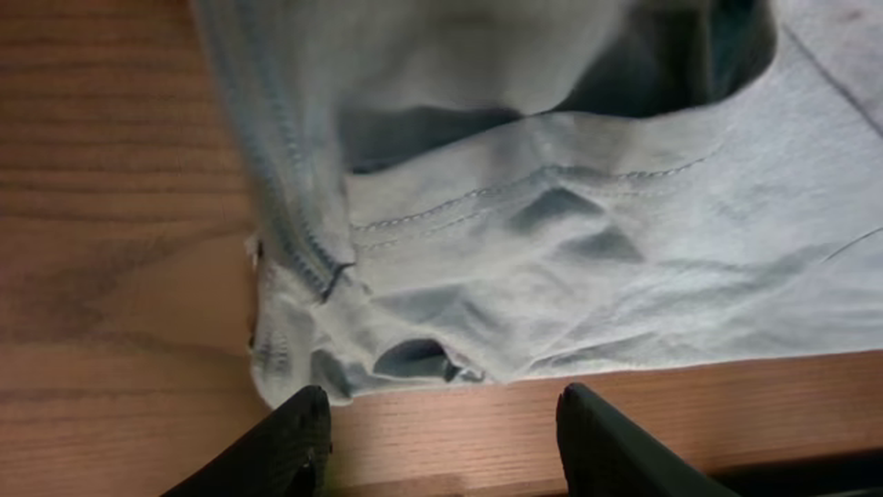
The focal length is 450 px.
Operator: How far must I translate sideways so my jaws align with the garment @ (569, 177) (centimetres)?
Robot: 4.2 to the right
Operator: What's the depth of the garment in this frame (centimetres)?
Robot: 14.8
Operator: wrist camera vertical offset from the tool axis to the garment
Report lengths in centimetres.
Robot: 2.8 up
